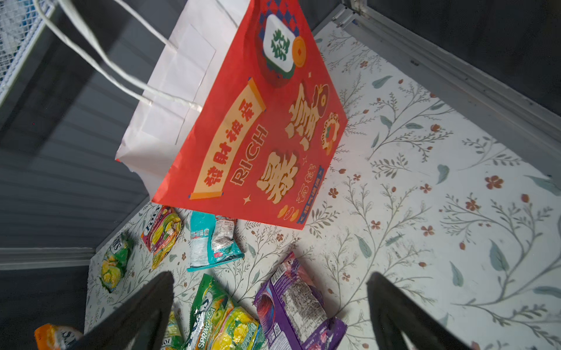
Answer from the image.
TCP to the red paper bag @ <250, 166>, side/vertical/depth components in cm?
left by 2.3, up by 0.3, forward by 11.8

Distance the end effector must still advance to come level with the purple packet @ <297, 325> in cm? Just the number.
9.3

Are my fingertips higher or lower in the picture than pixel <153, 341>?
Higher

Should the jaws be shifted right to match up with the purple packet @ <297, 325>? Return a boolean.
True

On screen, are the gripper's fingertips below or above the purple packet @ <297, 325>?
Above

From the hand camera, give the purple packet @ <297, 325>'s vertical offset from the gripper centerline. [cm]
down by 21.1

